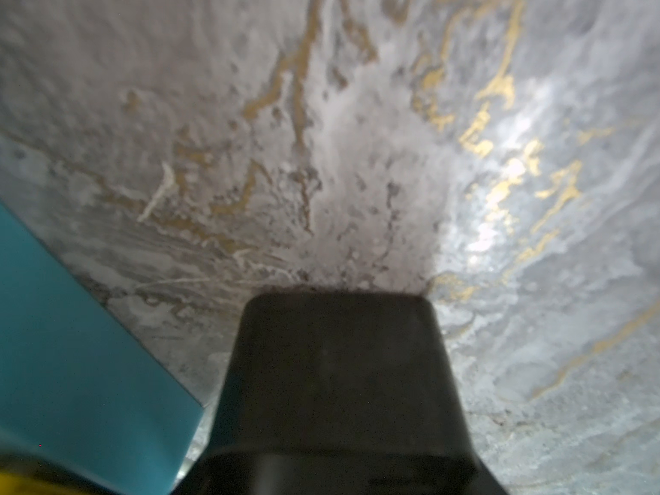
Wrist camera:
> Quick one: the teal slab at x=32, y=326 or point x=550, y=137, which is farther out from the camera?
the teal slab at x=32, y=326
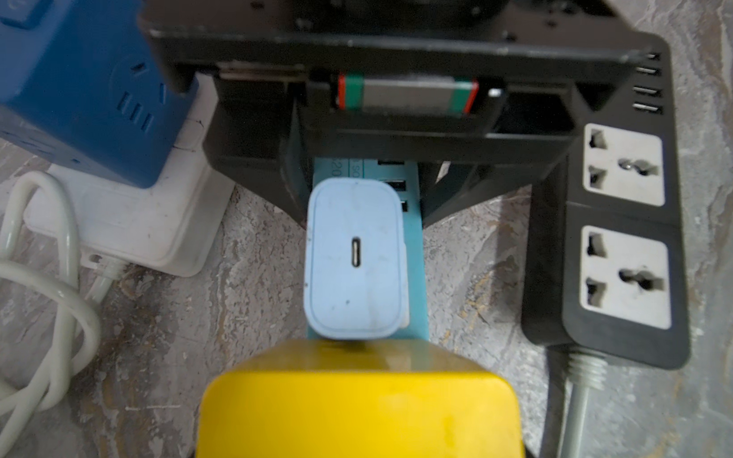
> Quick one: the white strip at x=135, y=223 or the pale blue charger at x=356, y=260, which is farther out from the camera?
the white strip
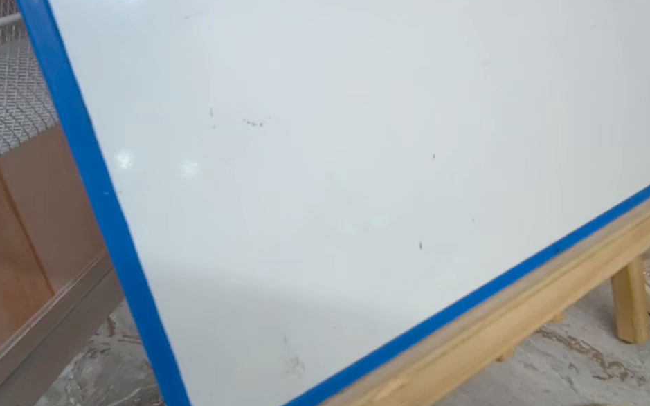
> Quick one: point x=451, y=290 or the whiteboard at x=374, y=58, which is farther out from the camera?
point x=451, y=290
